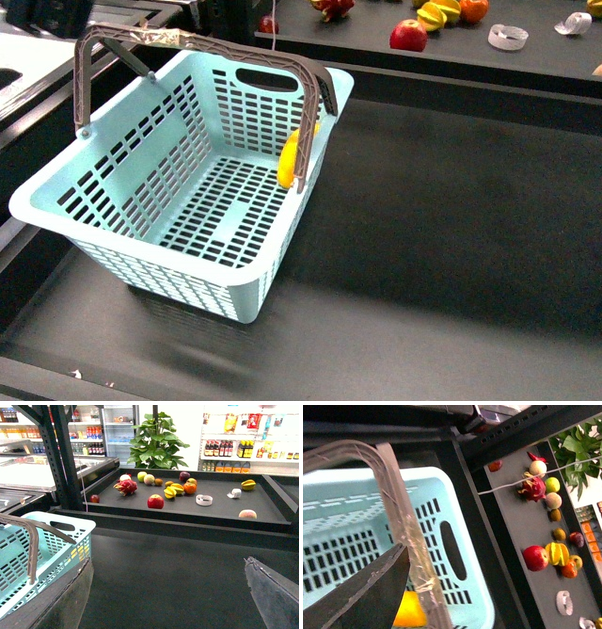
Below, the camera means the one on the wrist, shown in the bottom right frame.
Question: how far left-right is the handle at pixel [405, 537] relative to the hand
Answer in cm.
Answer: It's 7.1 cm to the left.

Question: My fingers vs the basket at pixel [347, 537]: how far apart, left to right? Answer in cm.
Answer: 26.4 cm to the left, approximately.

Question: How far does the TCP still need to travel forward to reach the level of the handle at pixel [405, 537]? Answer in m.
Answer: The handle at pixel [405, 537] is 0.074 m ahead.

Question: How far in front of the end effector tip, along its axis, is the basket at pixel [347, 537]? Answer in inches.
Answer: 11.4 in from the fingertips.

